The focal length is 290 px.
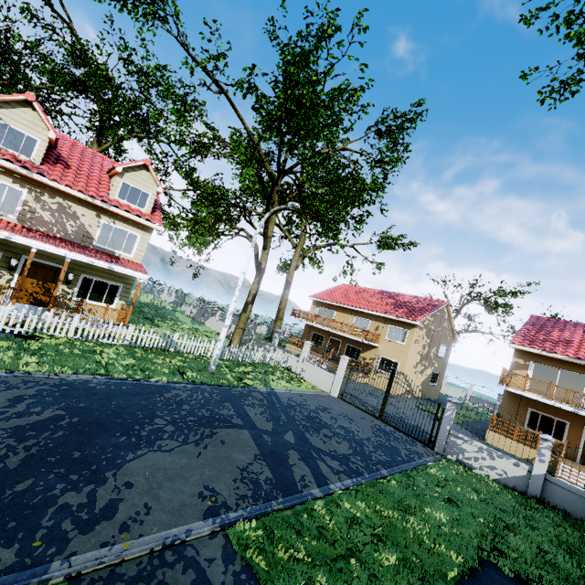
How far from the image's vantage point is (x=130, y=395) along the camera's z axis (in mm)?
9273

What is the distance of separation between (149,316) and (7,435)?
64.9ft

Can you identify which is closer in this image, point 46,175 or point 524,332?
point 46,175

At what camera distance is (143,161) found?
16.0m

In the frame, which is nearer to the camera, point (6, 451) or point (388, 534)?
point (6, 451)

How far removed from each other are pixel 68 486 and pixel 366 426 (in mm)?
11871

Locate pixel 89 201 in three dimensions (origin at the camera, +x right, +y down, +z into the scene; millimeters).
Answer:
(-10267, -4591, 14766)

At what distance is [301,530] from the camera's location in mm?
5684

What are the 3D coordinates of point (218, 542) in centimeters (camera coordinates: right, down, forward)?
(-124, 416, 486)

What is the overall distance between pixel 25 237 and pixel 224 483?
506 inches

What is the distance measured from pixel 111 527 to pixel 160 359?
9571 mm

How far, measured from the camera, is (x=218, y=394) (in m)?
11.9

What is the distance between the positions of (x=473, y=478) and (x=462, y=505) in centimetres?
314

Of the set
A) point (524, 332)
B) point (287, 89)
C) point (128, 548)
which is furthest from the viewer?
point (524, 332)

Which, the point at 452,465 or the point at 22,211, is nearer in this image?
the point at 452,465

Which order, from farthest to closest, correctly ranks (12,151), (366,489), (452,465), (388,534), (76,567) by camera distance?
(12,151), (452,465), (366,489), (388,534), (76,567)

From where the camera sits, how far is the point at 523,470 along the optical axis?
11.4 metres

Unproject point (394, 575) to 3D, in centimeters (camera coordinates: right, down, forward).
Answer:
(182, 506, 523)

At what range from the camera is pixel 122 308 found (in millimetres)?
16328

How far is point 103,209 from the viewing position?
605 inches

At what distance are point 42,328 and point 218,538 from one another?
12.5 m

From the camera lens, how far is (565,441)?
16.4 metres

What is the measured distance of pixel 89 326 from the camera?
1283 cm
